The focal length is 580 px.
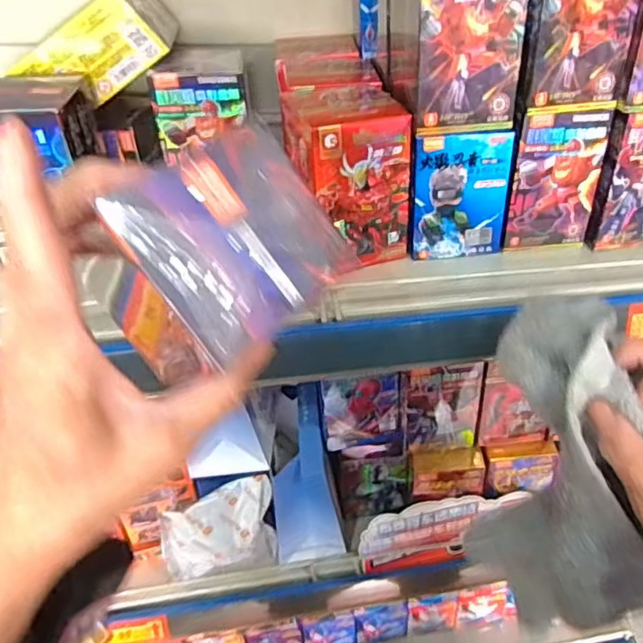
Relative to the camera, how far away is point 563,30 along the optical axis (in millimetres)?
341

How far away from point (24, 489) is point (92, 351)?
50mm

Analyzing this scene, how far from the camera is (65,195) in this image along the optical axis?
8.07 inches

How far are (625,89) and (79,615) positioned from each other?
0.434m

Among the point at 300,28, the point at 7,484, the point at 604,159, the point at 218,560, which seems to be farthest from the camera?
the point at 218,560

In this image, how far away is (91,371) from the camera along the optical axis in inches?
8.00

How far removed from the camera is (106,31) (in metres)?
0.458

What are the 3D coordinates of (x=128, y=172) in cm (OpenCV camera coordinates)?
(-6.5, -5.4, 21.4)

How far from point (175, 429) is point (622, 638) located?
961 millimetres

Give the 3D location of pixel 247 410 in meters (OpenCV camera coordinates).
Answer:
(-0.056, 0.071, 0.522)

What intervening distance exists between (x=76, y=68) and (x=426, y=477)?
476mm

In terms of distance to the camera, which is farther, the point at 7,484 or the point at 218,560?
the point at 218,560

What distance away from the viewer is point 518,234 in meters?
0.448

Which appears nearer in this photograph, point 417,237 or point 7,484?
point 7,484

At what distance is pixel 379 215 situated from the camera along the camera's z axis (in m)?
0.427

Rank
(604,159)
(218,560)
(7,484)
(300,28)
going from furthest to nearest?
(218,560) > (300,28) > (604,159) > (7,484)

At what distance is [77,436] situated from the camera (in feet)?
0.673

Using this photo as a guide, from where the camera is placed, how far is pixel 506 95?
1.232 feet

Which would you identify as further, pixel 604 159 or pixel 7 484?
pixel 604 159

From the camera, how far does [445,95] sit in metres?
0.370

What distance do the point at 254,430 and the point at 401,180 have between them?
25.5 centimetres

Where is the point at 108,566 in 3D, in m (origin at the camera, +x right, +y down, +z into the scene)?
(-0.088, 0.104, 0.286)

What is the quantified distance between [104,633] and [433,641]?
50.0 centimetres
